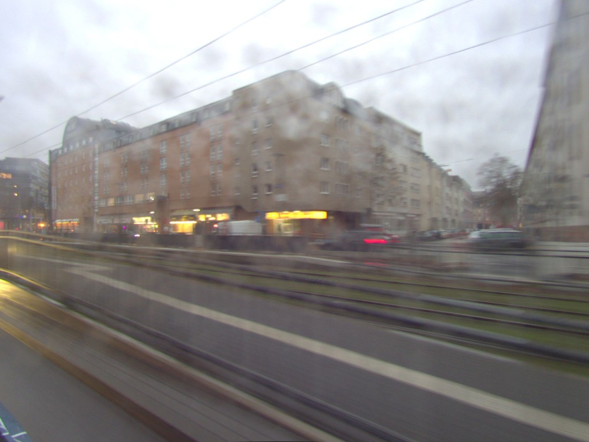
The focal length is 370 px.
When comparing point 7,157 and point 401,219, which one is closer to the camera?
point 7,157

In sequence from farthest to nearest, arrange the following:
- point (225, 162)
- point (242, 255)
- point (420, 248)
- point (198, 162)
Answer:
point (198, 162) → point (225, 162) → point (242, 255) → point (420, 248)

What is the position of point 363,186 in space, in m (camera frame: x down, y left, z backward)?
(-4.53, -9.32, -49.93)

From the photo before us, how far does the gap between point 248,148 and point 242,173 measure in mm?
3202

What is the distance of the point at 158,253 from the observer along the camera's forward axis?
1993 centimetres

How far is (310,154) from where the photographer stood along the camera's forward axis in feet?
134

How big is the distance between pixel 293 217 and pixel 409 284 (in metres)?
32.3

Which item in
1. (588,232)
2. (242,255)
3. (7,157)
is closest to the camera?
(7,157)

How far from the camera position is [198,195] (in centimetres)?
5469

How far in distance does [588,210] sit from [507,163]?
117ft

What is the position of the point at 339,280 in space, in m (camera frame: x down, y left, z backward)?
(1.74, -1.35, -11.19)

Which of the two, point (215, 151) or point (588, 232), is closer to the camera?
point (588, 232)

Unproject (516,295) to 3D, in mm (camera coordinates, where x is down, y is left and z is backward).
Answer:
(1653, -5042, -8576)

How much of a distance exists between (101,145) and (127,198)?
17698 millimetres

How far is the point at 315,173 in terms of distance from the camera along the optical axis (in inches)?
1626

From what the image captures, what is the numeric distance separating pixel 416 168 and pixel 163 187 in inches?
1775

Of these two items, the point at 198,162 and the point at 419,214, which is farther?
the point at 419,214

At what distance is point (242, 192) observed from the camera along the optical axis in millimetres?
47736

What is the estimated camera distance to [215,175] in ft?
171

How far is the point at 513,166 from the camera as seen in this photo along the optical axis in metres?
50.9

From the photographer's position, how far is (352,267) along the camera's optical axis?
12.6m

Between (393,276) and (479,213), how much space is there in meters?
17.6

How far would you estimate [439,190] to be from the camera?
77.3 meters
